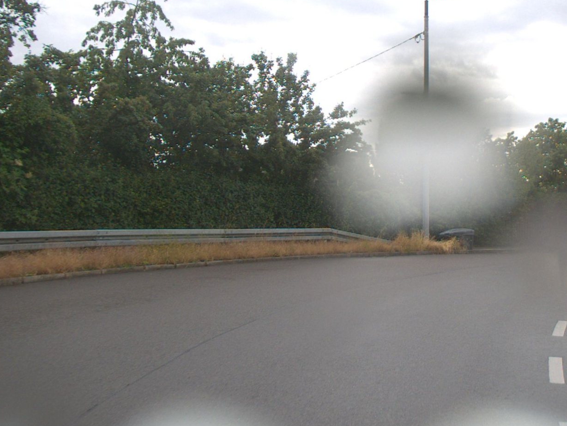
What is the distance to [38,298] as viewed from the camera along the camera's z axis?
1059 cm

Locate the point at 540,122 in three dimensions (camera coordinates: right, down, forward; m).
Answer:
(18.71, -6.24, 52.83)

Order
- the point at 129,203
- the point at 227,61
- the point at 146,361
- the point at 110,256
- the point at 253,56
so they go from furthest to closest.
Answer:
the point at 253,56
the point at 227,61
the point at 129,203
the point at 110,256
the point at 146,361

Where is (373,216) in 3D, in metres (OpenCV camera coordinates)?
(3.30, 0.11, 27.08)

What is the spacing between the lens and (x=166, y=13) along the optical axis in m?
20.8

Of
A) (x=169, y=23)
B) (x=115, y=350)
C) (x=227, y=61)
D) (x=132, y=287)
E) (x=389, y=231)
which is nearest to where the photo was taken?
(x=115, y=350)

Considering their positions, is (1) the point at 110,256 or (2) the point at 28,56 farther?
(2) the point at 28,56

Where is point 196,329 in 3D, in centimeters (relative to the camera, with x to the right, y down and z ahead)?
(-94, 120, 826)

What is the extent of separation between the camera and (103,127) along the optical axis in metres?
18.9

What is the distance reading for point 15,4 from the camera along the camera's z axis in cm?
1963

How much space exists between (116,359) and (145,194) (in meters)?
12.7

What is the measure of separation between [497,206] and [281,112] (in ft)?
35.3

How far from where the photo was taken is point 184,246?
16483mm

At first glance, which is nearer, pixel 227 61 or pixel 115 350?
pixel 115 350

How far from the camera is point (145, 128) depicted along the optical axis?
18.3m

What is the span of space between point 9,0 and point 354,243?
11.0 meters

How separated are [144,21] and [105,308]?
12.7 m

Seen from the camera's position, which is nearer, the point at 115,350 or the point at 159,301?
the point at 115,350

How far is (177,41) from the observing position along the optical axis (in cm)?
2302

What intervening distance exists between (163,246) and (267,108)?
329 inches

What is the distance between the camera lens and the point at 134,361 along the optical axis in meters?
6.73

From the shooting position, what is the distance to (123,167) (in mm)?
19631

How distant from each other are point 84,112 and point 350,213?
408 inches
